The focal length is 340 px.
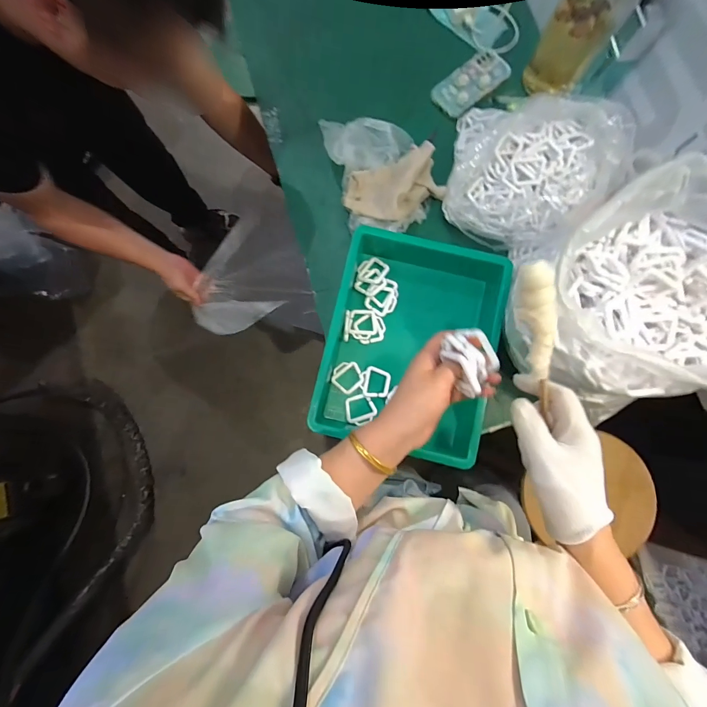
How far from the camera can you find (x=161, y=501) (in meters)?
1.361

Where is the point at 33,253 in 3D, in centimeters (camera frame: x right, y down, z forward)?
(-121.0, -37.8, 129.8)

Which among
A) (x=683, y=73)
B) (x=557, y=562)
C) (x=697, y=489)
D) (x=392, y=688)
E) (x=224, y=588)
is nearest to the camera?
(x=392, y=688)

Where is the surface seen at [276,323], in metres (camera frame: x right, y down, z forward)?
(-0.320, -0.125, 1.425)

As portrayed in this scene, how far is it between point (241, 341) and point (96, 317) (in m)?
0.599

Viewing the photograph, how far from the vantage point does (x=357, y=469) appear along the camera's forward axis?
33.6 centimetres

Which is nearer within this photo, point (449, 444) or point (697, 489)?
point (449, 444)

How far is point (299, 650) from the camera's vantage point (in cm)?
16.1

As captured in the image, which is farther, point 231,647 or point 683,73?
point 683,73

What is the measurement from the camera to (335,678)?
0.156 m

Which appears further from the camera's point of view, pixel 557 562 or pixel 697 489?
pixel 697 489

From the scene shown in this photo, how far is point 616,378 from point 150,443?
1.524 meters

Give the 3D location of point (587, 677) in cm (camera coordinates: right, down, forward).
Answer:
(12.4, 17.2, 18.2)

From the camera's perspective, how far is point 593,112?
1.857 feet

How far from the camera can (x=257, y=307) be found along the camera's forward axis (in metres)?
0.776

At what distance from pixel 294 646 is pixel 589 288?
46.5cm

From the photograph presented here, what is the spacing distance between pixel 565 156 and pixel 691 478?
0.830 metres

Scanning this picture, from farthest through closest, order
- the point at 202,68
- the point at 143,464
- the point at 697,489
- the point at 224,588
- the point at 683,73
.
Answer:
1. the point at 143,464
2. the point at 697,489
3. the point at 202,68
4. the point at 683,73
5. the point at 224,588

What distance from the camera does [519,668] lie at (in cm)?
17.8

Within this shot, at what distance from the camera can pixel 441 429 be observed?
616mm

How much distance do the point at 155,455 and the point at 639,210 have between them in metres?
1.600

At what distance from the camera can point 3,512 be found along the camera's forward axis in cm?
100.9

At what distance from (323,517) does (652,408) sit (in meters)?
0.989
